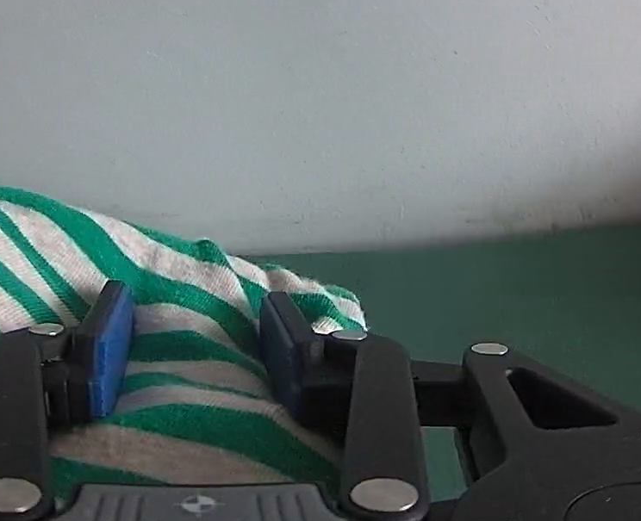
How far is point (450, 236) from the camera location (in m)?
0.212

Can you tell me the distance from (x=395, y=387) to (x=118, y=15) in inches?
4.98

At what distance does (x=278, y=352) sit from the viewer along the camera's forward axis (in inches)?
4.26

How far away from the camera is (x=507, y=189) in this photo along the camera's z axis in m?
0.201

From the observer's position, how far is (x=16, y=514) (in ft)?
0.178

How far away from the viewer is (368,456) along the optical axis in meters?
0.070

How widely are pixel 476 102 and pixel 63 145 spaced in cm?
12.5

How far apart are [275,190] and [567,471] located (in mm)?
141

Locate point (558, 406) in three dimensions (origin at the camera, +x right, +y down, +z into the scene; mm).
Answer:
(33, 21, 83)

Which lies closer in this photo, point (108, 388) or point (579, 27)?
point (108, 388)

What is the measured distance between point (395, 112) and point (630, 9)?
0.079m

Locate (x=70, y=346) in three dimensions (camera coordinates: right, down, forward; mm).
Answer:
(-38, 14, 92)

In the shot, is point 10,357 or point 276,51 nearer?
point 10,357

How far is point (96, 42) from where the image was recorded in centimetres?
16.0

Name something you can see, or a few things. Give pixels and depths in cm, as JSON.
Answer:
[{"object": "green tabletop", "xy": [582, 307], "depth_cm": 20.2}]

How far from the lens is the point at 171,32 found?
0.523 feet

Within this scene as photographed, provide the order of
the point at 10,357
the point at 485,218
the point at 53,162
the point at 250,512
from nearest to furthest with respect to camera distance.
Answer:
the point at 250,512, the point at 10,357, the point at 53,162, the point at 485,218

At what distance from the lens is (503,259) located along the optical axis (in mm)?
215
